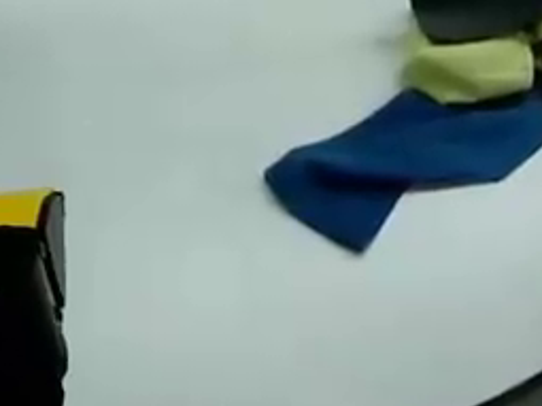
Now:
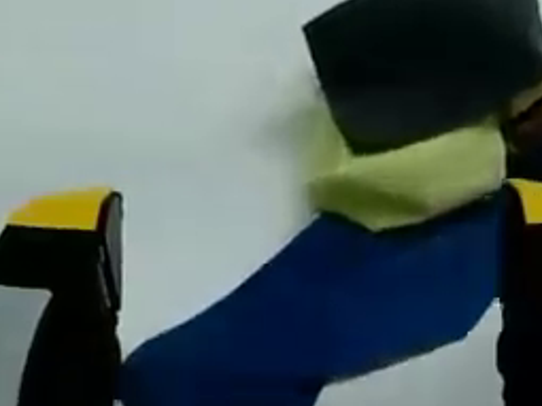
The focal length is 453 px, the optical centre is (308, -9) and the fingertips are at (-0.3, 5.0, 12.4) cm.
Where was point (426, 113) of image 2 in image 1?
[479, 25]
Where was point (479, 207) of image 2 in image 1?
[518, 98]
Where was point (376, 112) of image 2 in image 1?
[446, 21]
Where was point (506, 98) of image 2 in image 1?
[534, 24]
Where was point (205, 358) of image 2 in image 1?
[326, 164]
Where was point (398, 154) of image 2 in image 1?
[460, 48]
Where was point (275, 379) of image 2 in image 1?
[370, 184]
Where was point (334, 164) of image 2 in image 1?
[416, 50]
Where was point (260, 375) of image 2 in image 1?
[362, 178]
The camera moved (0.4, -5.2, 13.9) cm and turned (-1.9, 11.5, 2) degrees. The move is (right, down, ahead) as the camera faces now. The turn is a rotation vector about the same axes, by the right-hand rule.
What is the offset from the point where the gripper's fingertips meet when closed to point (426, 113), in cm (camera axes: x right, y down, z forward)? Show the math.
Match in image 1: (479, 25)
Lens distortion: small
With the camera's turn undone = (479, 25) rotated by (1.9, -11.5, -2) degrees = (382, 4)
Shift in y = 4 - 113 = -109 px
Pixels from centre = 4 - (-9) = 13 px
Depth = (focal length · move down - pixels from centre · move ahead) / shift = (453 · (-5.2) - 13 · 13.9) / (-109) = (-2355.6 - 180.7) / (-109) = -2536.3 / (-109) = 23.3 cm
Right of the camera ≈ 6.4 cm
Down from the camera ≈ 6.6 cm
From the fingertips = (right, down, depth) - fingertips = (6.4, 6.6, 23.3) - (-0.3, 5.0, 12.4) = (6.7, 1.6, 10.9) cm
Would the fingertips close on that exact spot? no
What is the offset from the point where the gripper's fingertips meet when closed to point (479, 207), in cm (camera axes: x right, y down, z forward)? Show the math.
Match in image 1: (518, 98)
Lens distortion: too large to triangulate
Estimated depth ≈ 23.2 cm
Right of the camera ≈ 10.1 cm
Down from the camera ≈ 12.8 cm
From the fingertips = (right, down, depth) - fingertips = (10.1, 12.8, 23.2) - (-0.3, 5.0, 12.4) = (10.4, 7.8, 10.8) cm
Would the fingertips close on that exact spot? no
